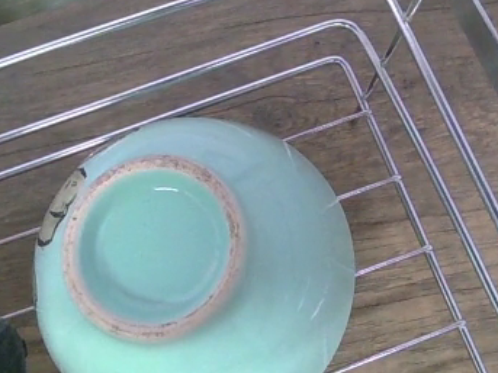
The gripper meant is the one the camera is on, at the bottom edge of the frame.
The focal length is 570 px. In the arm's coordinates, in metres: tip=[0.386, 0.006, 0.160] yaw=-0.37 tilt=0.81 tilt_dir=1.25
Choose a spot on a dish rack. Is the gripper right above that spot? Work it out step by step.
Dish rack: pixel (381, 73)
Where the gripper would land: (297, 364)
Offset right in the picture ≈ 0.032 m
Offset up in the picture ≈ 0.102 m
Picture right, in the arm's axes = (cos(yaw), sin(yaw)) = (cos(-0.37), sin(-0.37)) = (0.932, -0.362)
Picture up, in the arm's axes = (-sin(yaw), cos(yaw)) = (0.362, 0.932)
Move = offset right * picture right + offset up * picture up = 0.032 * (0.932, -0.362) + 0.102 * (0.362, 0.932) = (0.067, 0.083) m
Goal = tip + move = (0.386, 0.006) + (0.067, 0.083) = (0.453, 0.089) m
Length of the move = sqrt(0.067^2 + 0.083^2) = 0.107 m
Lined up (within 0.02 m)? 0.107 >= 0.02, so no
